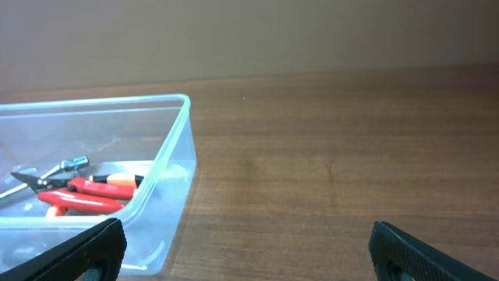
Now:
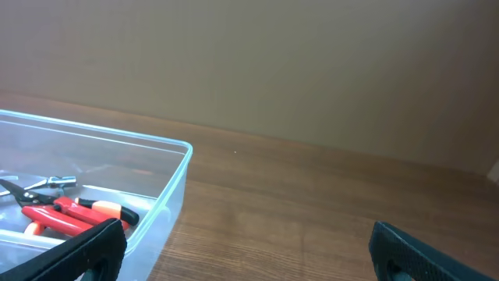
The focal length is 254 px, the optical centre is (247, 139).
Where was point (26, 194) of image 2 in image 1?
[39, 182]
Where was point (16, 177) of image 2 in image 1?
[34, 169]
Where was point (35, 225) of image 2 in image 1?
[55, 208]
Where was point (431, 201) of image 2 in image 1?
[474, 103]
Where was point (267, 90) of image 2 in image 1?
[264, 22]
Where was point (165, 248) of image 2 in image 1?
[187, 207]
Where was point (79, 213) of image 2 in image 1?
[94, 190]
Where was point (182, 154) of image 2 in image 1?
[179, 108]
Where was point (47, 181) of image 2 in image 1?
[60, 166]
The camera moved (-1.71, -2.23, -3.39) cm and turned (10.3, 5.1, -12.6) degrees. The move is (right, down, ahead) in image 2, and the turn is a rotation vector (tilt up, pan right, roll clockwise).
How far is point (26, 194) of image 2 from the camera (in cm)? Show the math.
Match in image 1: (39, 182)
Lens distortion: small
Corrected for the turn = (39, 182) rotated by (-10.3, -5.1, 12.6) degrees = (-20, 181)
Shift in x = -20 - 26 = -46 px
Pixels from centre = -20 - 247 = -267 px
Depth = (focal length * move right - pixels from centre * move ahead) / shift = (254 * (-1.71) - (-267) * (-3.39)) / (-46) = (-434.34 - 905.13) / (-46) = -1339.47 / (-46) = 29.1 cm
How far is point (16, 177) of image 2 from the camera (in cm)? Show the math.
Match in image 1: (34, 169)
Lens distortion: small
Corrected for the turn = (34, 169) rotated by (-10.3, -5.1, 12.6) degrees = (-20, 165)
Shift in x = -20 - 16 = -36 px
Pixels from centre = -20 - 247 = -267 px
Depth = (focal length * move right - pixels from centre * move ahead) / shift = (254 * (-1.71) - (-267) * (-3.39)) / (-36) = (-434.34 - 905.13) / (-36) = -1339.47 / (-36) = 37.2 cm
